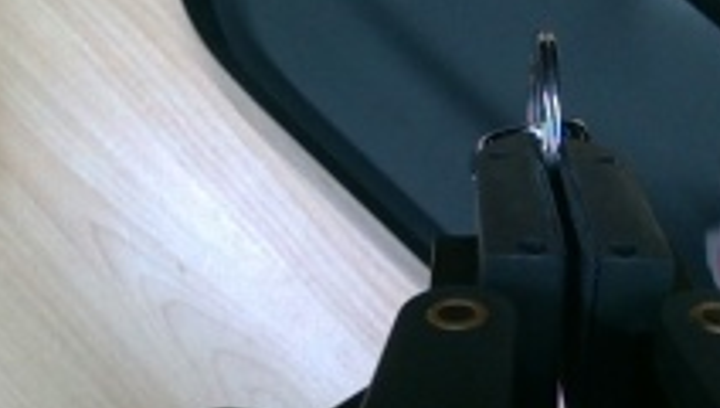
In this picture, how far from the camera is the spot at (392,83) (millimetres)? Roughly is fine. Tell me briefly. Approximately 300 mm.
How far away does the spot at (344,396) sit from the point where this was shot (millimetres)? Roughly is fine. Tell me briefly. I'd estimate 304 mm.
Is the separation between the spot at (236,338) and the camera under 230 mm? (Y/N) N
